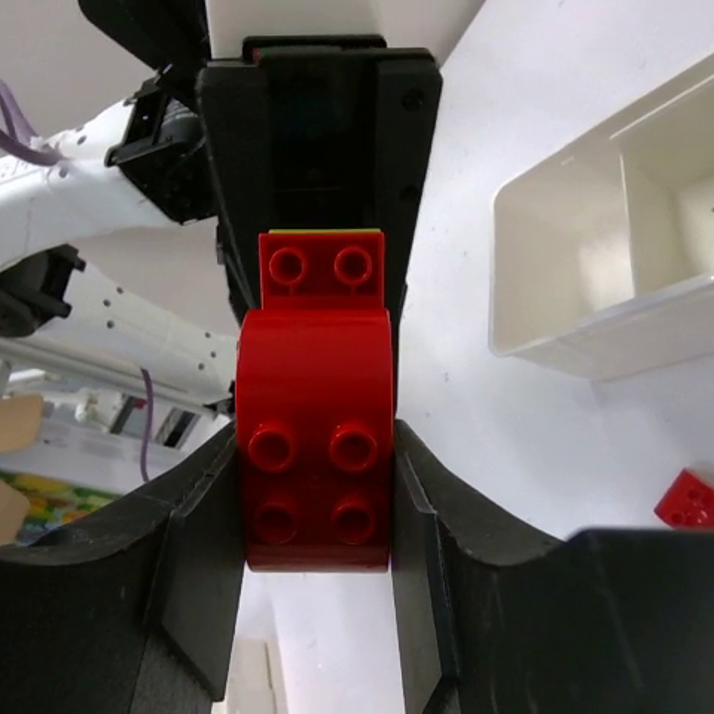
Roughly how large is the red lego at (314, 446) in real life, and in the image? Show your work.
True size ≈ 7.5 cm
Edge pixels: (314, 234), (314, 568)
Size in the image = 568 − 234 = 334 px
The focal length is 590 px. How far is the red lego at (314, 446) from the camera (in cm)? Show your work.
Depth = focal length × true size ÷ size in the image = 590 × 7.5 ÷ 334 = 13.2 cm
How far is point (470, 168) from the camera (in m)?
0.632
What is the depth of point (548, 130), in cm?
54.8
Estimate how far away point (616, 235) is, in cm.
44.0
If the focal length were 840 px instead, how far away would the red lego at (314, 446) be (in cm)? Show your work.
Depth = focal length × true size ÷ size in the image = 840 × 7.5 ÷ 334 = 18.9 cm
